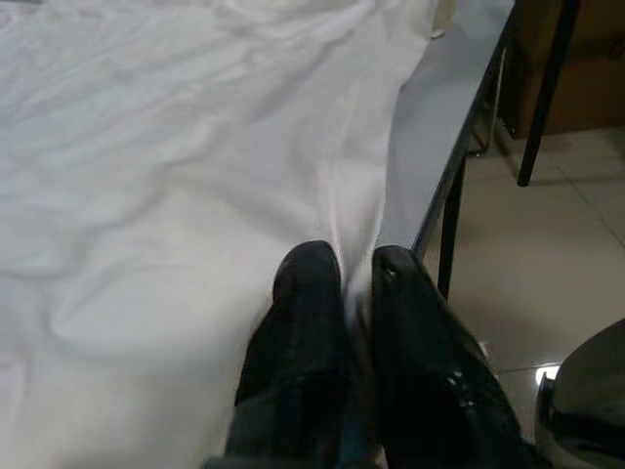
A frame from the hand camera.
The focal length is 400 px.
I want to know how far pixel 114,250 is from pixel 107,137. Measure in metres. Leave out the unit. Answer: 0.085
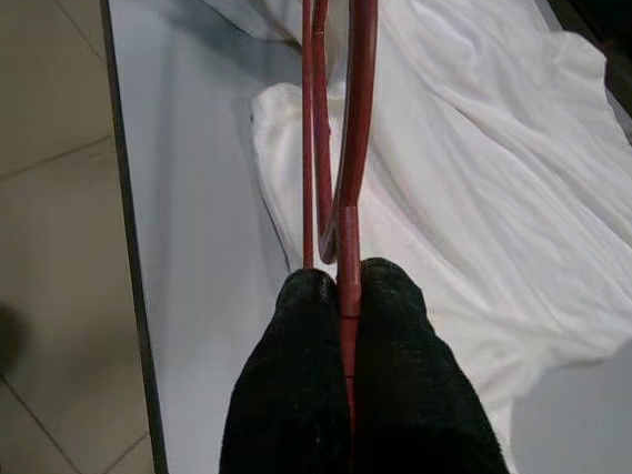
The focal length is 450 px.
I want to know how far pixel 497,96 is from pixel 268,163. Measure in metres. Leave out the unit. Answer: 0.305
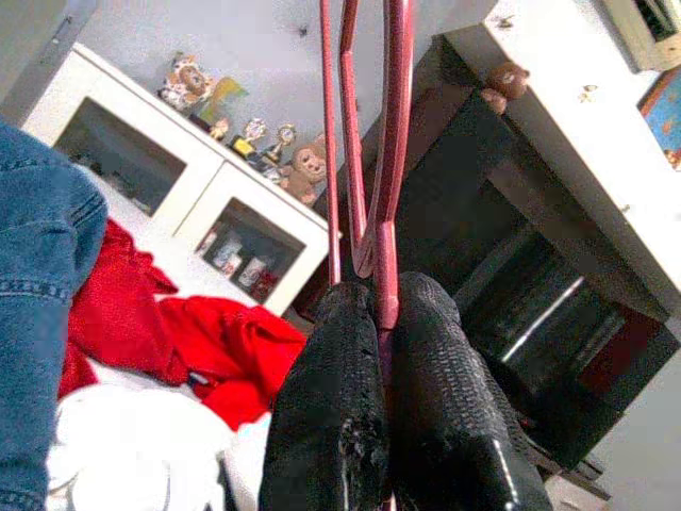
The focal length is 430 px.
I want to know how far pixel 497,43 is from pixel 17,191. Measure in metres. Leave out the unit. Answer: 1.330
